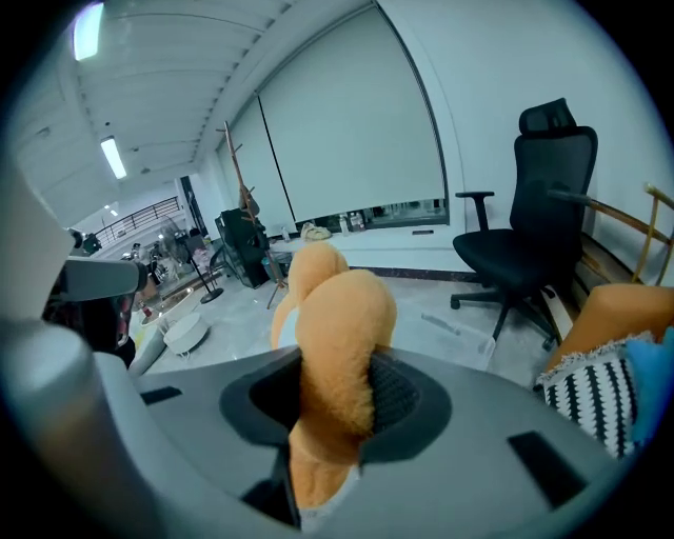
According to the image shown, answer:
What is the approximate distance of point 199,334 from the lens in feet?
3.626

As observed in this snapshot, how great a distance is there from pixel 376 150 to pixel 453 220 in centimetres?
79.3

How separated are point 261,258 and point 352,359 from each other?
2.161 meters

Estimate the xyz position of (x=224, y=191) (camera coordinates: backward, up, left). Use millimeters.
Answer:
(-2670, 1554, 2216)

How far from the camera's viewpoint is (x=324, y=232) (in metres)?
1.659

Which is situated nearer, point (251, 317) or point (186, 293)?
point (251, 317)

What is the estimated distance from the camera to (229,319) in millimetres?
1415

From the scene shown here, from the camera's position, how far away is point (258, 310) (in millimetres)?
1456

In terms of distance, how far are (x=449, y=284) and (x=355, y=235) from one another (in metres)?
0.927

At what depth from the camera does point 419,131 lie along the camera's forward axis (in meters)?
0.834

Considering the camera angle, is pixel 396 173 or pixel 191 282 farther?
pixel 191 282

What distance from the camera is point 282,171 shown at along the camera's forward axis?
1723mm

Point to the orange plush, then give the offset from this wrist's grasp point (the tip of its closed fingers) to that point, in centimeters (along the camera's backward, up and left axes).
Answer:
(342, 338), offset (1.5, 1.0, -1.2)

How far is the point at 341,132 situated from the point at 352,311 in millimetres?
1594

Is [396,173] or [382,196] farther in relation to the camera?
[382,196]

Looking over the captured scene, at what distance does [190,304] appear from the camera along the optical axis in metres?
2.111

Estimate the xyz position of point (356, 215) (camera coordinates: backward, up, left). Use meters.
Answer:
(-1.500, 0.512, -0.216)

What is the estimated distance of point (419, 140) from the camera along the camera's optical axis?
34.33 inches
